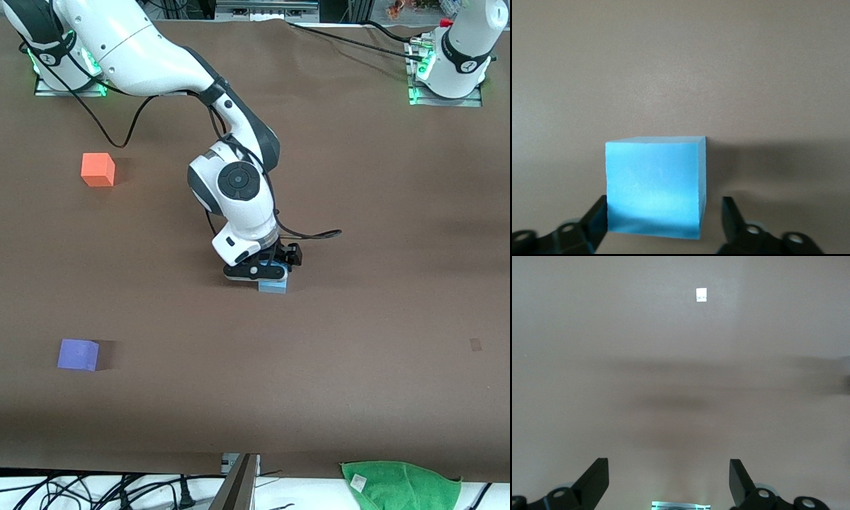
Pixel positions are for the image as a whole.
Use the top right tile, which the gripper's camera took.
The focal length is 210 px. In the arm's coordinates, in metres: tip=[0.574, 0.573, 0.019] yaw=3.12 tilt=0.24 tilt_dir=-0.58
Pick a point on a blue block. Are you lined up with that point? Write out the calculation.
Blue block: pixel (654, 183)
Where the gripper would land: (668, 202)
Gap right in the image ≈ 0.002 m
Gap up in the image ≈ 0.026 m
Image right, in the arm's axes = (cos(yaw), sin(yaw)) = (cos(3.12), sin(3.12)) = (-1.000, 0.022)
Image up, in the arm's axes = (-sin(yaw), cos(yaw)) = (-0.022, -1.000)
Move = gap right × image right + gap up × image up = 0.002 × (-1.000, 0.022) + 0.026 × (-0.022, -1.000) = (-0.003, -0.026) m
Goal = tip + move = (0.574, 0.573) + (-0.003, -0.026) = (0.571, 0.547) m
Length of the move = √((-0.003)² + (-0.026)²) = 0.026 m
Lined up (within 0.02 m)? 0.026 ≥ 0.02, so no
